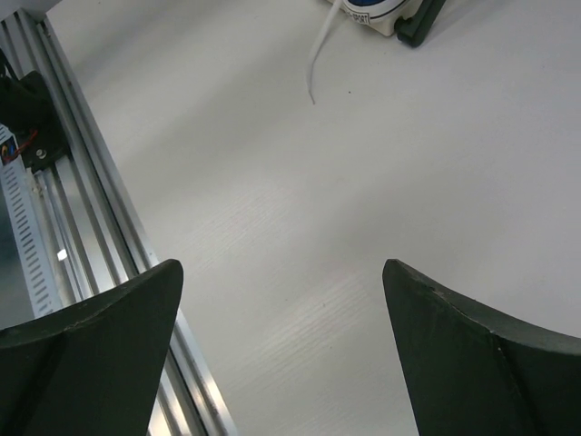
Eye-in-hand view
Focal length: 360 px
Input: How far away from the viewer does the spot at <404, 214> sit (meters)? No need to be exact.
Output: 0.34 meters
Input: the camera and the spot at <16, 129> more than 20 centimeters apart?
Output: yep
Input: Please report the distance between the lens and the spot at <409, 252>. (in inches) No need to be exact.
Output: 13 inches
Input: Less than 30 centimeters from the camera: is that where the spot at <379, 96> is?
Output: nope
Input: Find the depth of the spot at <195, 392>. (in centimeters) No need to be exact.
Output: 35 centimeters
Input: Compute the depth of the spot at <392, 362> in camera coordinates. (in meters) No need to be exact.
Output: 0.31 meters
